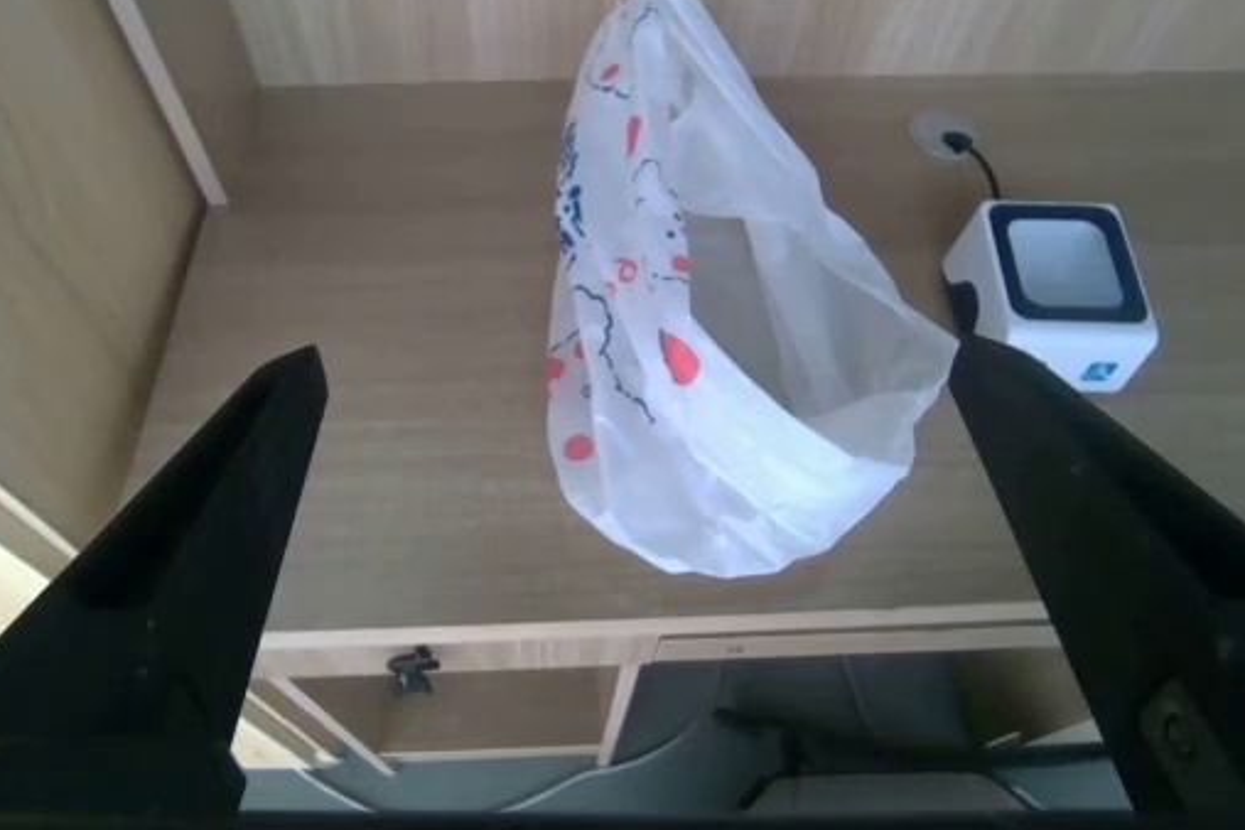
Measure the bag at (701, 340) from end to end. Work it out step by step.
Actual size ≈ 26.4 cm
Edges: (563, 156), (844, 531)
Apparent size = √((844 - 563)² + (531 - 156)²) = 469 px
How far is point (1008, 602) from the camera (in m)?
0.445
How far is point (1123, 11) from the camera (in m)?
0.649
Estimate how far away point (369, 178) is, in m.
0.625
